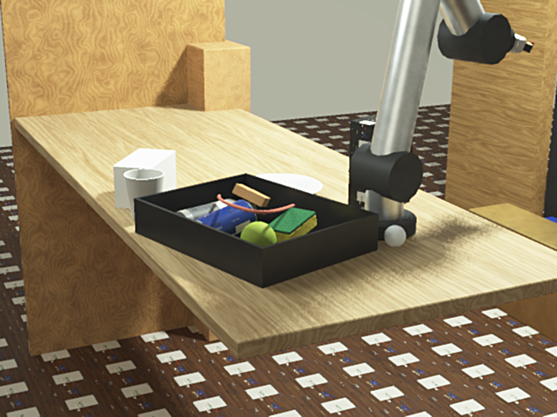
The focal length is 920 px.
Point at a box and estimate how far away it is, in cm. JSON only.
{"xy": [251, 195], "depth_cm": 191.8}
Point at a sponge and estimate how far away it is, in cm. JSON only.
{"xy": [293, 223], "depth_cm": 180.1}
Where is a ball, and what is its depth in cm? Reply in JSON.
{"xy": [394, 235], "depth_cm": 180.8}
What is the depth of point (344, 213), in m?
1.855
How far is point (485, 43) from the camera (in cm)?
186.7
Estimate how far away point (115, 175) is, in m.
2.043
